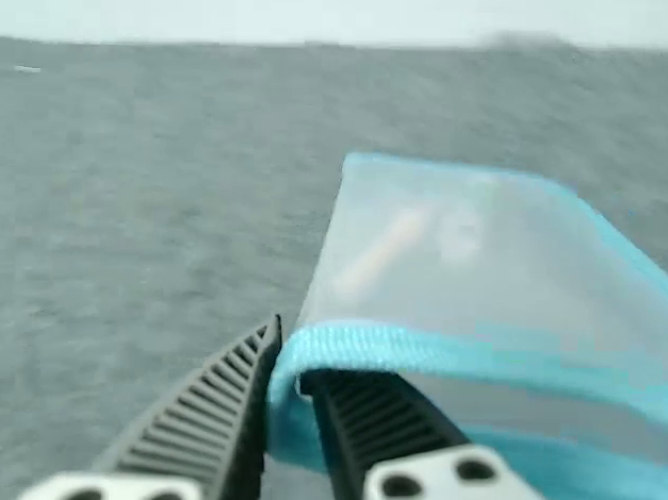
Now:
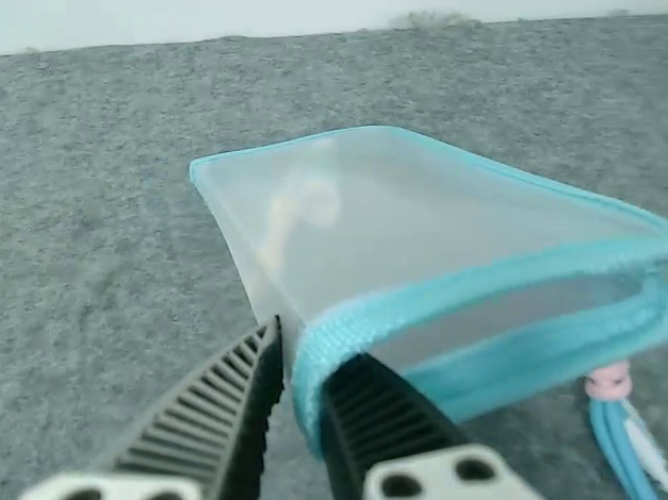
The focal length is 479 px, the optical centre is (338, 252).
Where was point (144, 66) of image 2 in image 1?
[242, 65]
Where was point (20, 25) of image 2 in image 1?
[127, 14]
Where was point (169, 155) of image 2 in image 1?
[270, 157]
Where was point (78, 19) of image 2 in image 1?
[182, 15]
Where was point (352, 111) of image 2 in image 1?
[443, 127]
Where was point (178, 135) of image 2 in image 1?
[276, 136]
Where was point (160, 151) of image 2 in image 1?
[260, 151]
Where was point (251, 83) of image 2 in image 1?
[345, 91]
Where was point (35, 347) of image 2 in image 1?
[136, 325]
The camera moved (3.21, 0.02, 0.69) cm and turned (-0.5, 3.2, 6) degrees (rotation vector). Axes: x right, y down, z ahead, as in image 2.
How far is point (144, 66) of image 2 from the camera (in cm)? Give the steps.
In image 1: (242, 65)
Lens distortion: small
Without the rotation = (242, 65) rotated by (0.5, -3.2, -6) degrees = (194, 70)
Parallax in x = 194 - 144 = 50 px
Pixels from centre = 194 - 338 = -144 px
Depth = (focal length * move right - pixels from centre * move ahead) / parallax = (479 * 3.21 - (-144) * 0.69) / 50 = (1537.59 - (-99.36)) / 50 = 1636.95 / 50 = 32.7 cm
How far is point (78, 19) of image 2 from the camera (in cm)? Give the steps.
In image 1: (182, 15)
Lens distortion: small
Without the rotation = (182, 15) rotated by (0.5, -3.2, -6) degrees = (126, 24)
Parallax in x = 126 - 78 = 48 px
Pixels from centre = 126 - 338 = -212 px
Depth = (focal length * move right - pixels from centre * move ahead) / parallax = (479 * 3.21 - (-212) * 0.69) / 48 = (1537.59 - (-146.28)) / 48 = 1683.87 / 48 = 35.1 cm
